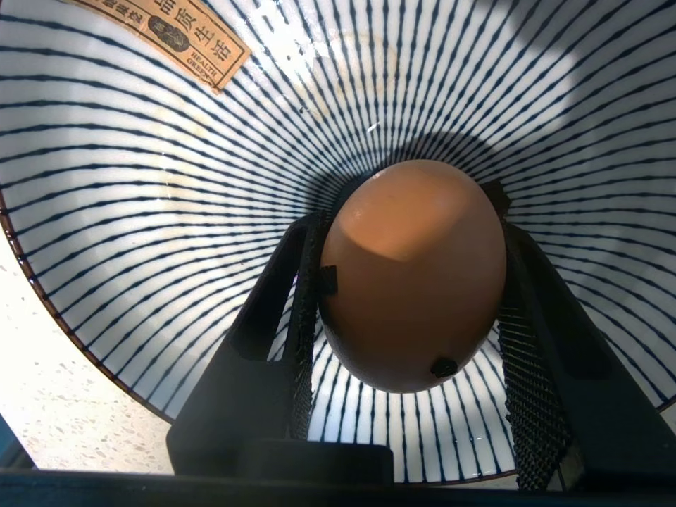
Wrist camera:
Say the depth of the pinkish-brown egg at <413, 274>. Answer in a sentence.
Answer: In this image, the depth of the pinkish-brown egg at <413, 274> is roughly 3.5 inches.
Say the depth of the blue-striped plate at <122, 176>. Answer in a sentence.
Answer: In this image, the depth of the blue-striped plate at <122, 176> is roughly 4.7 inches.
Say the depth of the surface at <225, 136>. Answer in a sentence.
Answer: In this image, the depth of the surface at <225, 136> is roughly 4.7 inches.
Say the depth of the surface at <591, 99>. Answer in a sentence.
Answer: In this image, the depth of the surface at <591, 99> is roughly 4.1 inches.
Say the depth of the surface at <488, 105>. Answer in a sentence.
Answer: In this image, the depth of the surface at <488, 105> is roughly 4.4 inches.
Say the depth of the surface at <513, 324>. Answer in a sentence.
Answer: In this image, the depth of the surface at <513, 324> is roughly 3.6 inches.
